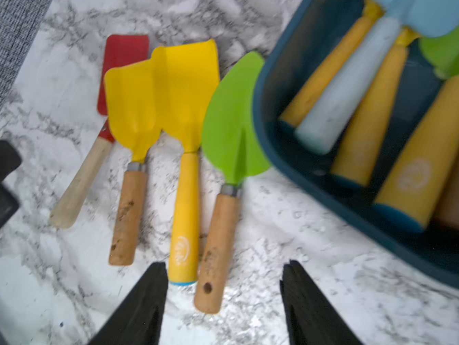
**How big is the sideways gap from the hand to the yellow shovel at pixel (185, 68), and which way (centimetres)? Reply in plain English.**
In the left-right direction, the yellow shovel at pixel (185, 68) is displaced from the claw by 3.9 cm left.

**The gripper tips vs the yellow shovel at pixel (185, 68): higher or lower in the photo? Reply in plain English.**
The gripper tips are lower in the photo.

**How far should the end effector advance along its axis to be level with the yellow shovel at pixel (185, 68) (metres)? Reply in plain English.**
The along-axis distance from the fingertips to the yellow shovel at pixel (185, 68) works out to 0.172 m.

